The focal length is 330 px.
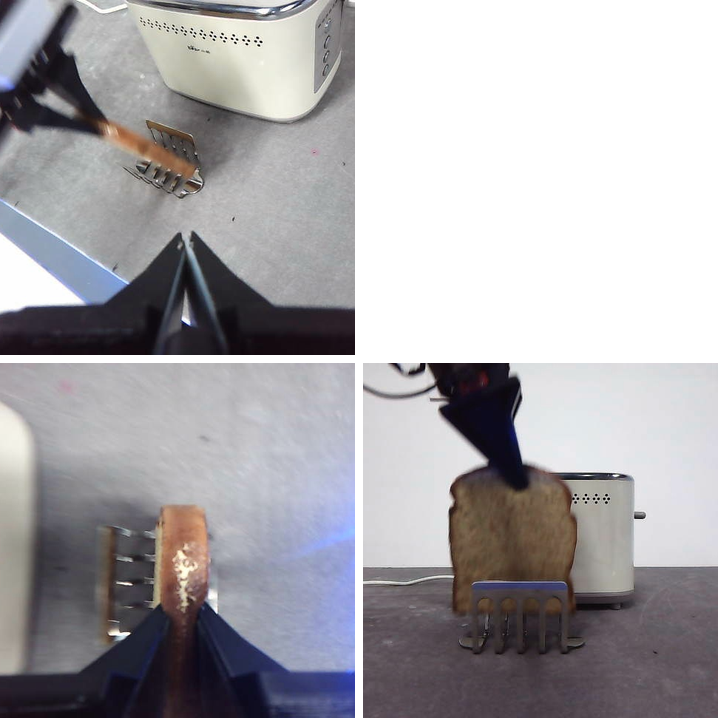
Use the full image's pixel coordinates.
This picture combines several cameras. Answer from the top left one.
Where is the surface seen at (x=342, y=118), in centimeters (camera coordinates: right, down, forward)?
(21.3, -7.7, 42.6)

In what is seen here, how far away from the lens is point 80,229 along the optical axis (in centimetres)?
47.8

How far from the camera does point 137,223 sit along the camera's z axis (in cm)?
45.2

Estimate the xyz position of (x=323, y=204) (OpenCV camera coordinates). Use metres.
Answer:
(0.168, 0.031, 0.382)

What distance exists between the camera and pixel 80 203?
50.0cm

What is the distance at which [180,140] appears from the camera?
0.447m

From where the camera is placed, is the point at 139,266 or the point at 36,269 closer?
the point at 139,266

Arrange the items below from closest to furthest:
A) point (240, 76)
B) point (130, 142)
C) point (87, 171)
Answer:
1. point (130, 142)
2. point (240, 76)
3. point (87, 171)

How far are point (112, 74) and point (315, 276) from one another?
1.588 feet

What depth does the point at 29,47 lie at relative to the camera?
0.790 feet

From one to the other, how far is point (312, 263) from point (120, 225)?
248 millimetres

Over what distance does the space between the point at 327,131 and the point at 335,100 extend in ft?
0.168

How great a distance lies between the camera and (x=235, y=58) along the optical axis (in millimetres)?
372

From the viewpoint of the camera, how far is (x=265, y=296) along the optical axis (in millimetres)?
355

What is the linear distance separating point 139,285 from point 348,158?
382mm

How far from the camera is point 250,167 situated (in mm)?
436

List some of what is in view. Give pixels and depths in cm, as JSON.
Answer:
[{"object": "boxy cream toaster", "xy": [240, 63], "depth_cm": 37.5}]

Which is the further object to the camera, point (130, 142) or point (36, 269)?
point (36, 269)
